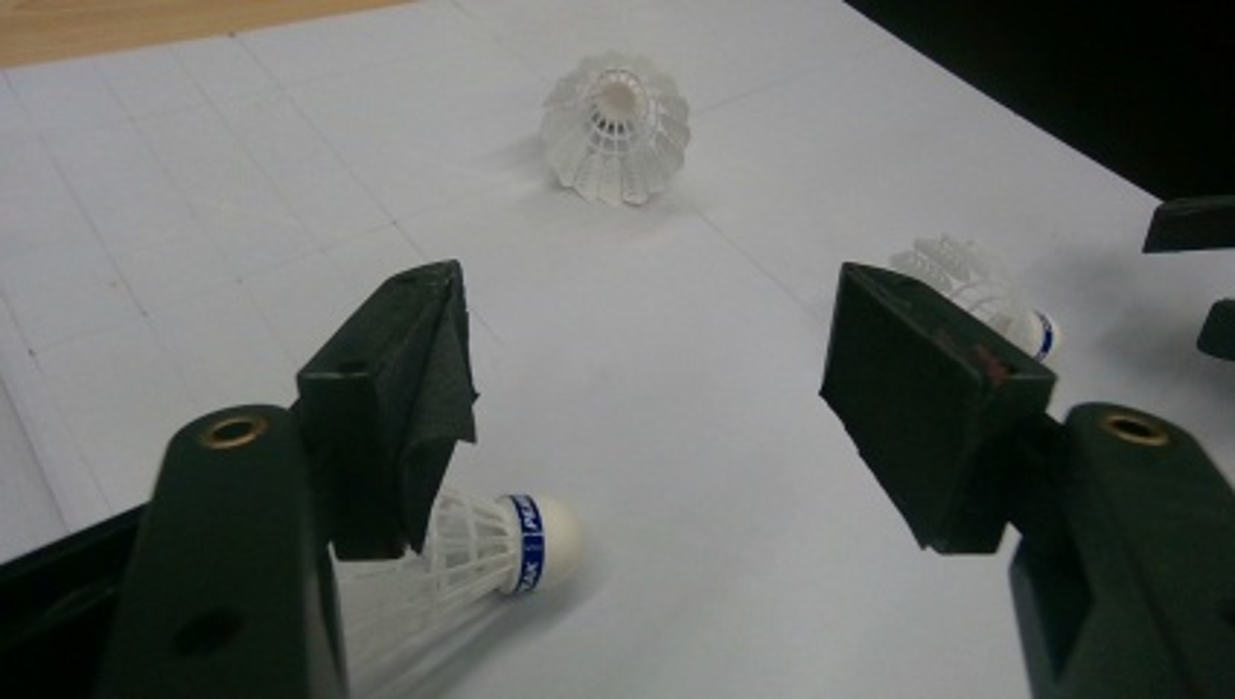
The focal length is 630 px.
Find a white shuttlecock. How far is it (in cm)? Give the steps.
Pixel: (616, 132)
Opposite edges: (616, 53), (616, 202)
Apparent span = 202 - 53 = 149 px
True span: about 6.2 cm
Depth = focal length * true span / apparent span = 630 * 6.2 / 149 = 26.2 cm
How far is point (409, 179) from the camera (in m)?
0.270
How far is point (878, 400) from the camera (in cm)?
9.5
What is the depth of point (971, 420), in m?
0.077
